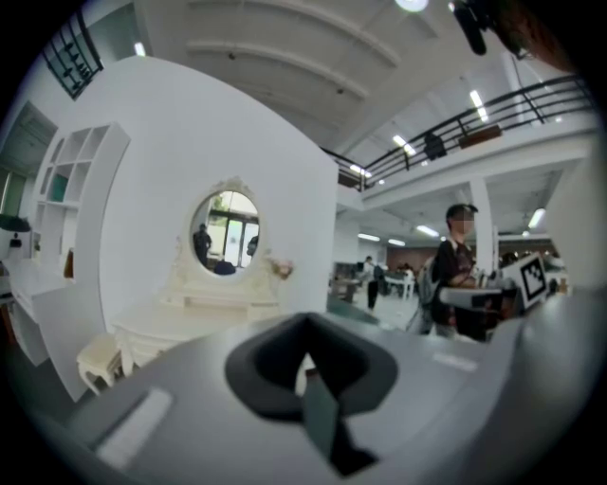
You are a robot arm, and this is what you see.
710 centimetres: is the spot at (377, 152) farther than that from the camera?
no
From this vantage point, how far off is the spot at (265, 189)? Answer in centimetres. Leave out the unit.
96.8
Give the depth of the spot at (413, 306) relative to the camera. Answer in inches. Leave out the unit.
149.2
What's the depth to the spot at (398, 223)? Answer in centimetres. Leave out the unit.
404.7
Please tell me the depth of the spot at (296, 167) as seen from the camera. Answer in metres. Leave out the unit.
1.072
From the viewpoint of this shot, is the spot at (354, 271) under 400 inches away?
yes
